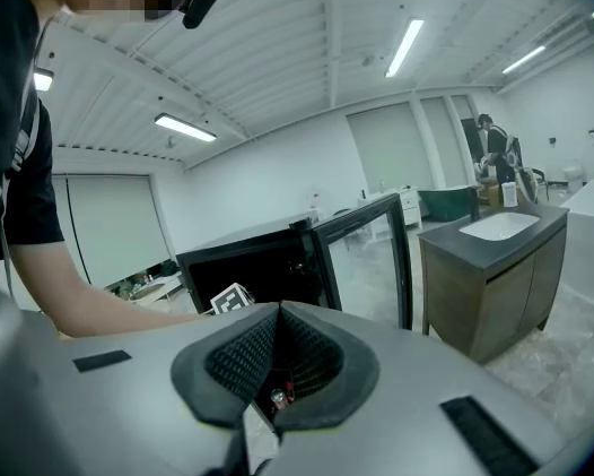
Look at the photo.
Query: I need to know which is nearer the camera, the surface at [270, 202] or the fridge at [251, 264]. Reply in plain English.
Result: Of the fridge at [251, 264] and the surface at [270, 202], the one nearer the lens is the fridge at [251, 264].
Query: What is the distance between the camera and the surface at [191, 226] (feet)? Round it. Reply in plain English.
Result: The camera sees the surface at [191, 226] at a depth of 12 feet.
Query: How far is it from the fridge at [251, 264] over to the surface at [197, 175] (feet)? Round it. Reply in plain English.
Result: The estimated distance from the surface at [197, 175] to the fridge at [251, 264] is 14 feet.
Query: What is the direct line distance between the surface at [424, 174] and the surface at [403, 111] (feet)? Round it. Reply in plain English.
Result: The segment joining the surface at [424, 174] and the surface at [403, 111] has a length of 5 feet.
